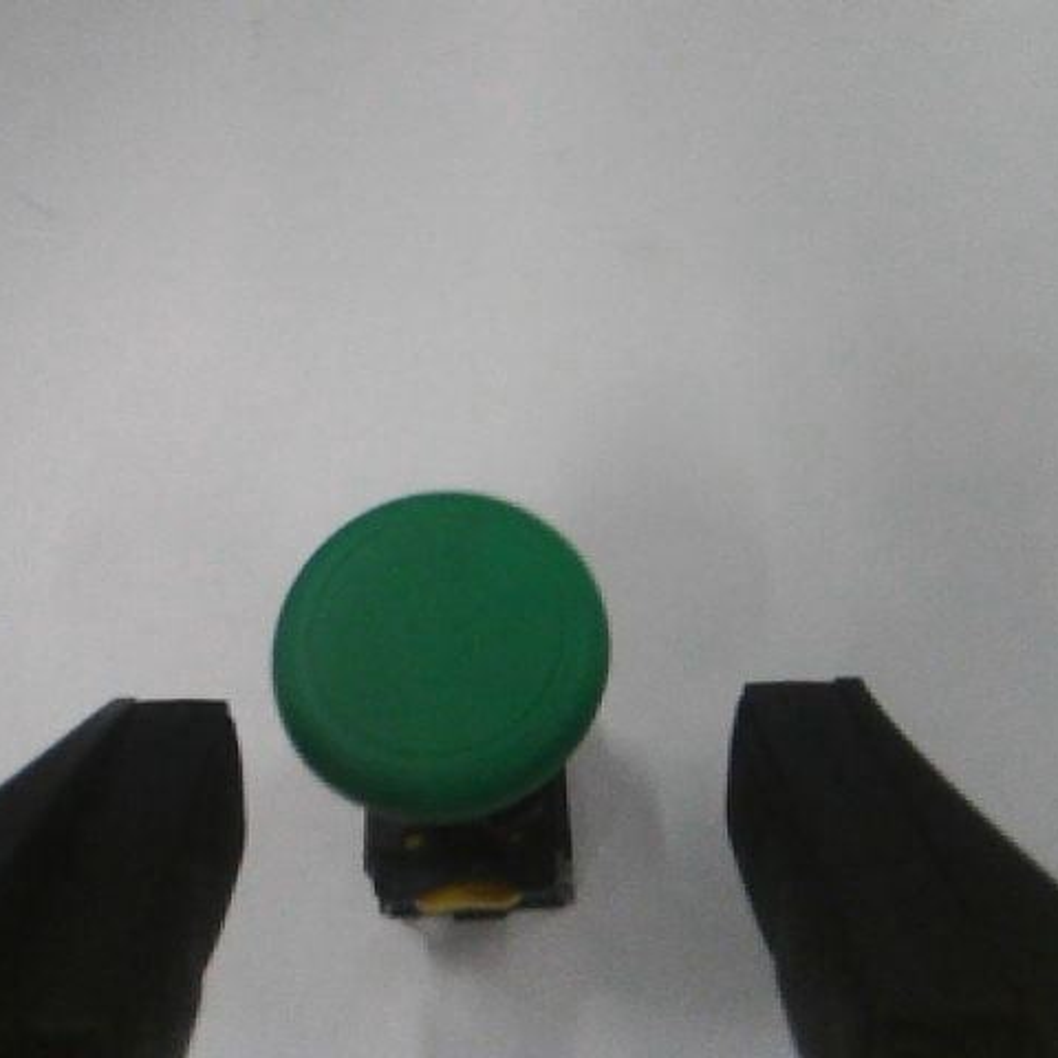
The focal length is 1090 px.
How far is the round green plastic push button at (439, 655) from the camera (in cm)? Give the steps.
Real size ≈ 4.1 cm
Edges: (341, 791), (539, 520)
Size in the image = sqrt((539 - 341)^2 + (791 - 520)^2) = 336 px
Distance = focal length * real size / size in the image = 1090 * 4.1 / 336 = 13.3 cm
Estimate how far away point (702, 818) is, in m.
0.184
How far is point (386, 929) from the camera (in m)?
0.178
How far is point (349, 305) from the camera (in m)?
0.250
